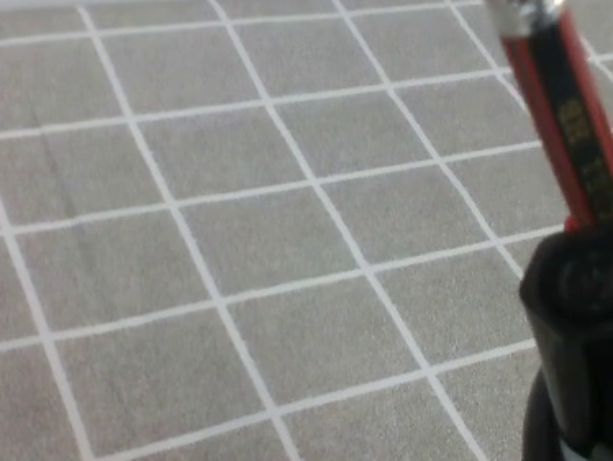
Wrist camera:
(1) Depth estimate for the point at x=281, y=205, please. I need it in m.
Solution: ~0.317 m
(2) How far away from the viewer does the black marker cap at x=600, y=332 sit, in m?
Solution: ~0.105 m
(3) Any idea how far the point at x=243, y=297 is from the black marker cap at x=600, y=332, in m?
Solution: ~0.189 m
(4) Estimate depth: the point at x=243, y=297. I need it in m.
Solution: ~0.287 m
(5) Identify whichever of the point at x=48, y=127 and the point at x=466, y=386 lies farther from the camera.
Solution: The point at x=48, y=127
(6) Distance of the point at x=428, y=255 from camera < 0.42 m?
Solution: Yes
